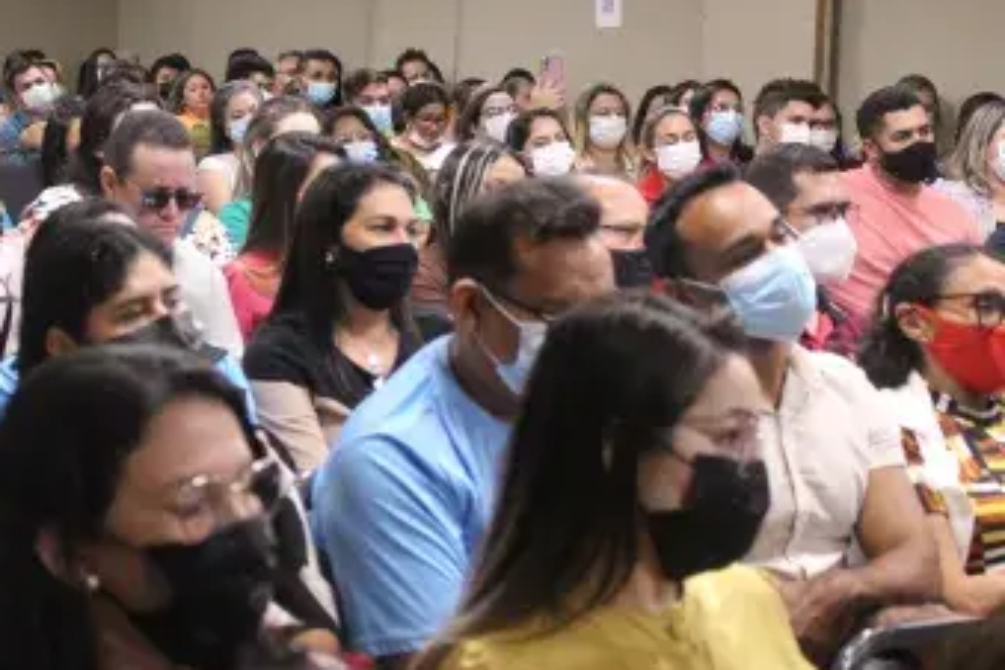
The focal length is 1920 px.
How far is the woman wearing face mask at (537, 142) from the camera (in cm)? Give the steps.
Endpoints: (506, 143), (573, 143)
Actual size ≈ 27.2 cm
Size in the image = 573 - 506 = 67 px
Distance from the camera = focal length * actual size / size in the image = 1920 * 27.2 / 67 = 779.5 cm
